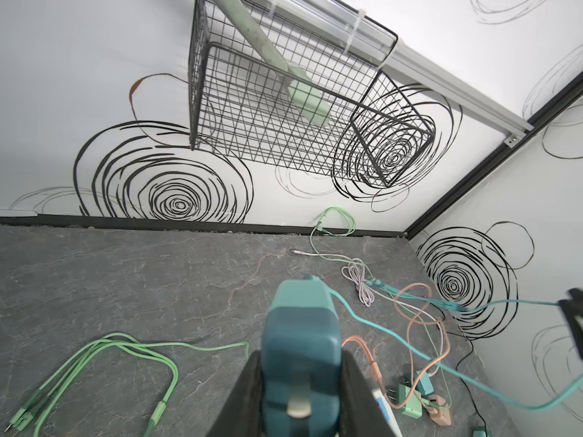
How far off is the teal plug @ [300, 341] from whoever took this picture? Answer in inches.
3.0
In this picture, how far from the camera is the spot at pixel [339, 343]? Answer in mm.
77
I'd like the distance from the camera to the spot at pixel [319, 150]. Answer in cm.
52.1
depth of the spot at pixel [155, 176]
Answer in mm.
472
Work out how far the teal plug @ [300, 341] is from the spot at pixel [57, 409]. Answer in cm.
40.9
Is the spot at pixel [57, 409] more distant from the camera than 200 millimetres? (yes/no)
Yes
